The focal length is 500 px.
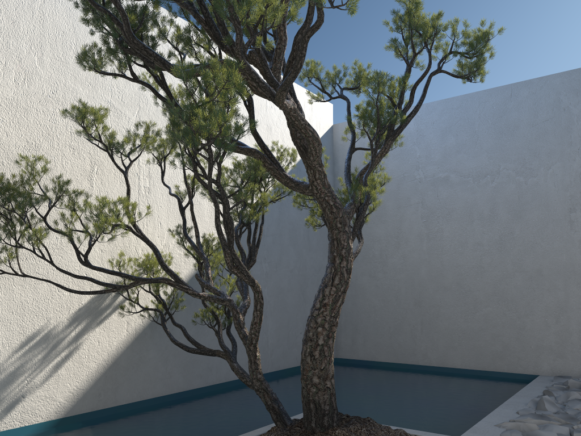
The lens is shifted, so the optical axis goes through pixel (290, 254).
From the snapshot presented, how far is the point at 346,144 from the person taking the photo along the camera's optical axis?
5876 mm

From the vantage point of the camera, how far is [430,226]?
523 cm

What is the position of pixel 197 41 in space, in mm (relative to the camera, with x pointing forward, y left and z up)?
(2709, 501, 1151)

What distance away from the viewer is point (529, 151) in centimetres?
471

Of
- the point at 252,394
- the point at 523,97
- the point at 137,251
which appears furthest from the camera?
the point at 523,97

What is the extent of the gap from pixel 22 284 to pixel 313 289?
10.3ft

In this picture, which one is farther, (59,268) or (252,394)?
(252,394)

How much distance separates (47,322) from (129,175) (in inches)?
46.1

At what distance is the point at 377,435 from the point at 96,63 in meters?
2.26

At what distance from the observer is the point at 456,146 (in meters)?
5.11

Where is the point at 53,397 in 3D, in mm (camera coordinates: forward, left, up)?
(3083, 1459, -876)

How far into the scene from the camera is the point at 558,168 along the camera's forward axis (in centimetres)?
456

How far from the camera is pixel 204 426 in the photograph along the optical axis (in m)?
3.09

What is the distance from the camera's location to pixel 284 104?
2.08 m

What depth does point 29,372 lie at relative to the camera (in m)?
2.98

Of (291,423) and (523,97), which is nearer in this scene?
(291,423)

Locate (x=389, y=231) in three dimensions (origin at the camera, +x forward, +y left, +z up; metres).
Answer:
(5.50, -1.08, 0.25)

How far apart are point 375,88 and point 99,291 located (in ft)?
5.87

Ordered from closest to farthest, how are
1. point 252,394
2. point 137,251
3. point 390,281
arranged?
1. point 137,251
2. point 252,394
3. point 390,281

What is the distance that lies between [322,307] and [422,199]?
3.24m

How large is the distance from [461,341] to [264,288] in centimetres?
202

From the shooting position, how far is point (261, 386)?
2.66 metres

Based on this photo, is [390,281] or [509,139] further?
[390,281]
